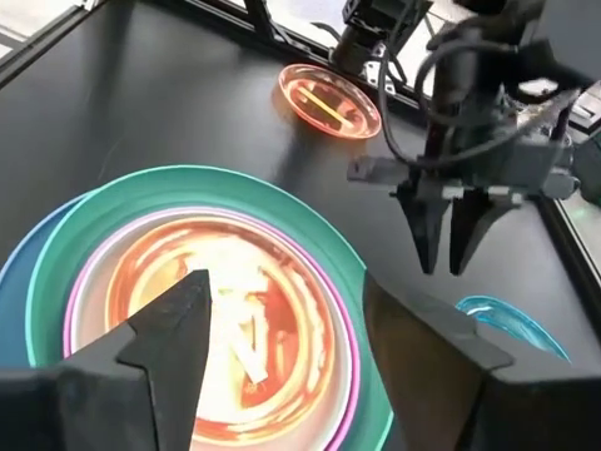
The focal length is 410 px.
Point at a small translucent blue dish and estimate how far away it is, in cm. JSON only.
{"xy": [488, 308], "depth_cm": 42.7}
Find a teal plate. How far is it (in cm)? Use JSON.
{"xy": [168, 187], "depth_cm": 31.9}
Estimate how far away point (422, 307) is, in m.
0.080
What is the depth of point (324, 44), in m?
0.668
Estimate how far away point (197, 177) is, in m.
0.332
